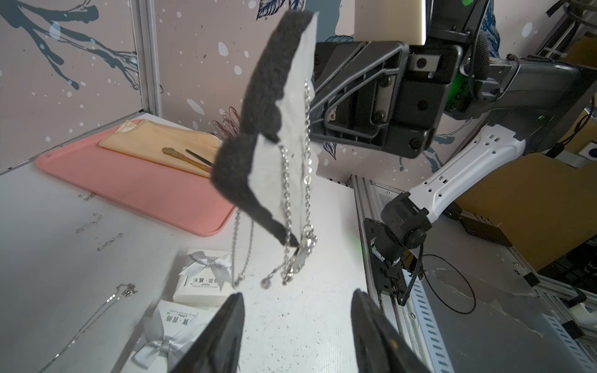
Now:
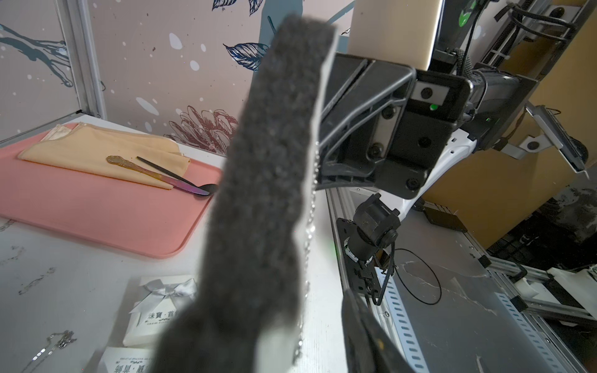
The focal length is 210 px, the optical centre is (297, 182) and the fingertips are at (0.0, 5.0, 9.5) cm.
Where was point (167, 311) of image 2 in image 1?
[208, 278]
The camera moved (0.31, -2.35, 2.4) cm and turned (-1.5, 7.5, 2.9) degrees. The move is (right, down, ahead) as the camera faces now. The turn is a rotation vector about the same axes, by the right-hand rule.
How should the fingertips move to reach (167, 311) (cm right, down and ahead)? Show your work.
Match in image 1: (208, 278)
Lens distortion: small
Corrected for the turn = (208, 278) rotated by (1.5, -7.5, -2.9) degrees = (180, 283)
Shift in y = 283 - 311 = -28 px
Pixels from centre = 283 - 182 = 101 px
Depth = (focal length * move down - pixels from centre * move ahead) / shift = (210 * (-2.35) - 101 * 2.4) / (-28) = (-493.5 - 242.4) / (-28) = -735.9 / (-28) = 26.3 cm
Right of the camera: about -16.3 cm
Down from the camera: about 15.2 cm
From the fingertips = (right, down, depth) - fingertips = (-16.3, 15.2, 26.3) - (0.0, 5.0, 9.5) = (-16.3, 10.2, 16.8) cm
Is that point where the fingertips would close? no
